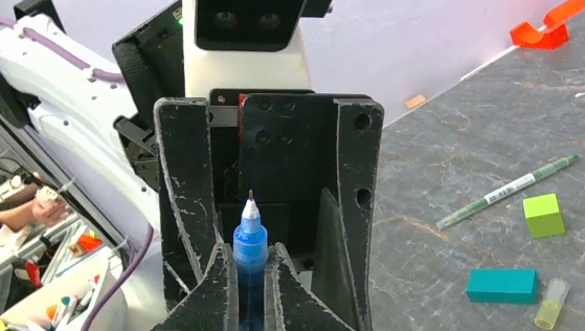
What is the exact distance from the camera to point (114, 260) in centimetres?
82.9

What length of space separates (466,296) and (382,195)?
200 millimetres

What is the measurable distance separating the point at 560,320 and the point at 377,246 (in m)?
0.195

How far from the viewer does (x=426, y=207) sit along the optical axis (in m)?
0.509

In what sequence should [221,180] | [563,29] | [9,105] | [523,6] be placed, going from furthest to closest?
[523,6] → [563,29] → [9,105] → [221,180]

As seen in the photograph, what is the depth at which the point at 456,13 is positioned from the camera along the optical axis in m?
0.747

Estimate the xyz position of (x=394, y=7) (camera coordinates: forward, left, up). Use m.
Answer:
(0.730, -0.155, 0.241)

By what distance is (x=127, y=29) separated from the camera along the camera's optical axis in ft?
2.223

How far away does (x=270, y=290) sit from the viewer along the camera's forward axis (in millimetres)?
100

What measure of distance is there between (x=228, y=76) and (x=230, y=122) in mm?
21

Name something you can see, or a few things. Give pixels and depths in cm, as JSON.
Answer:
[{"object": "blue pen", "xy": [249, 263], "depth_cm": 11.7}, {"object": "small yellow cap", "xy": [550, 303], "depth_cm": 33.4}, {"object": "teal block", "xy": [501, 284], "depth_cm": 36.5}, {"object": "lime block", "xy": [543, 215], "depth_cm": 38.6}, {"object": "pale green pen", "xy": [509, 190], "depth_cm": 45.6}]

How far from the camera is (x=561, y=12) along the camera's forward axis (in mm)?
703

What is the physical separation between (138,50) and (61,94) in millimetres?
183

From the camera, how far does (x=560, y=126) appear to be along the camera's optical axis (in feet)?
1.662

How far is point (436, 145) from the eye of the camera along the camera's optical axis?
59.9 cm

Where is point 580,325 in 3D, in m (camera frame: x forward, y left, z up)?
(0.321, -0.201, -0.112)

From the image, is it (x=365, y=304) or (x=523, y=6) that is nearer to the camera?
(x=365, y=304)
